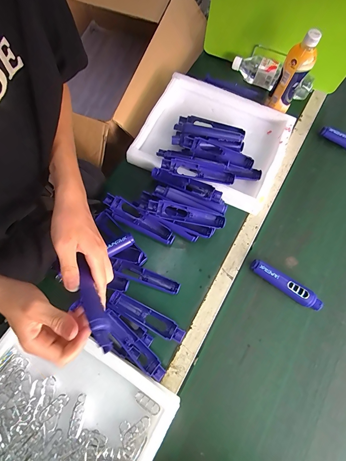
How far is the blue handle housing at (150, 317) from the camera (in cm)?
56.4
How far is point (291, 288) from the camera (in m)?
0.57
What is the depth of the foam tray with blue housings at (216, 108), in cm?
68.2
